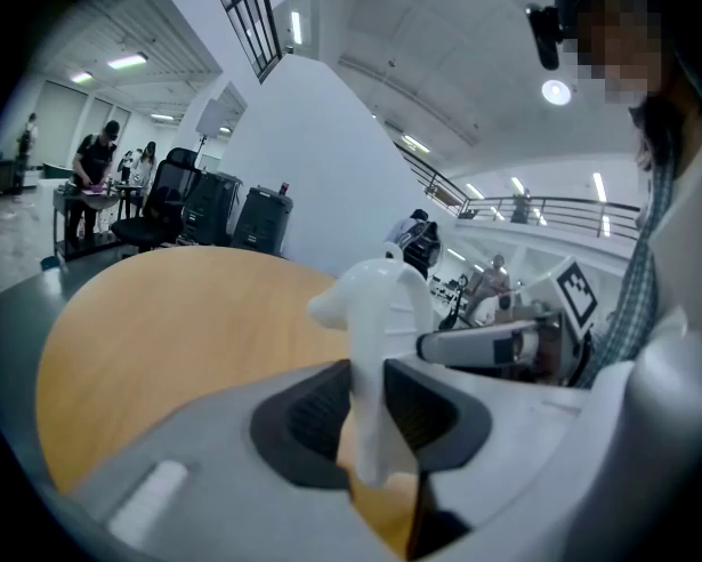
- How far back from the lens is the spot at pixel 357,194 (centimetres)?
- roughly 226.9 cm
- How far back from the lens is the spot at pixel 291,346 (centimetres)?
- roughly 31.3 cm
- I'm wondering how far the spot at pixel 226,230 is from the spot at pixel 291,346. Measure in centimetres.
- roughly 223.1 cm
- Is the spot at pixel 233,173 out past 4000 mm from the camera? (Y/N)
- N
